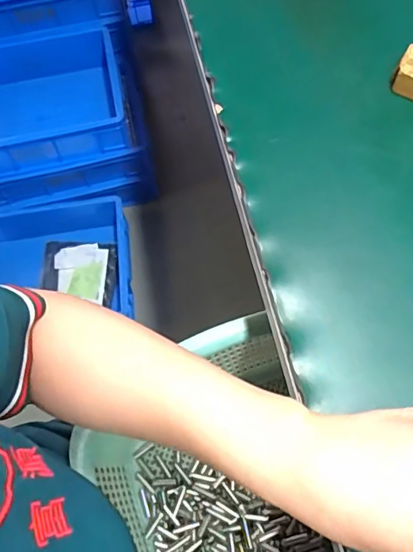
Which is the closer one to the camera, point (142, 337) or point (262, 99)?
point (142, 337)

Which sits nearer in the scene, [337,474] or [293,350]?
[337,474]

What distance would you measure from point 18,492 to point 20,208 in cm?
103.1

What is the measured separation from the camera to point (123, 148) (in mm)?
1054

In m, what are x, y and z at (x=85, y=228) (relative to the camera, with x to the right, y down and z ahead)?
(-0.296, -0.122, 1.206)

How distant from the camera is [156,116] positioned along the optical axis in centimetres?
142.0

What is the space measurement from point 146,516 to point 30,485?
22.4 centimetres

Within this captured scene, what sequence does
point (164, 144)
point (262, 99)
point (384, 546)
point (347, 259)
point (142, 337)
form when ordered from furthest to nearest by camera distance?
point (164, 144)
point (262, 99)
point (347, 259)
point (142, 337)
point (384, 546)

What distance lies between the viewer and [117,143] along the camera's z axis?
104.2 cm

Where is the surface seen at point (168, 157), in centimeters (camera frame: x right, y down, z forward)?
(-10.1, -32.9, 131.7)

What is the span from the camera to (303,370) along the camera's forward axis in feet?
1.022

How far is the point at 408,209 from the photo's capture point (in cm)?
36.2

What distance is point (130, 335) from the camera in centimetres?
30.9

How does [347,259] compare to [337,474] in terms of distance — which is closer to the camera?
[337,474]

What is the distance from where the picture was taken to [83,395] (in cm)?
29.7

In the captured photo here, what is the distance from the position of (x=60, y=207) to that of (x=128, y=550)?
1001 millimetres

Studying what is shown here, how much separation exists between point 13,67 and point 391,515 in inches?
47.97

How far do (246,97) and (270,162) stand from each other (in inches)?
2.81

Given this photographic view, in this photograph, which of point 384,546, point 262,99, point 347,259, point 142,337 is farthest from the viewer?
point 262,99

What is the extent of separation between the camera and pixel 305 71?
431 mm

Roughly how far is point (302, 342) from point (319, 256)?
6.4 centimetres

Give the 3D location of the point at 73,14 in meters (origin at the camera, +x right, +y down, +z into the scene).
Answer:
(-0.298, -0.589, 1.060)

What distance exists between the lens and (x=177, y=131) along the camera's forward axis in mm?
1389
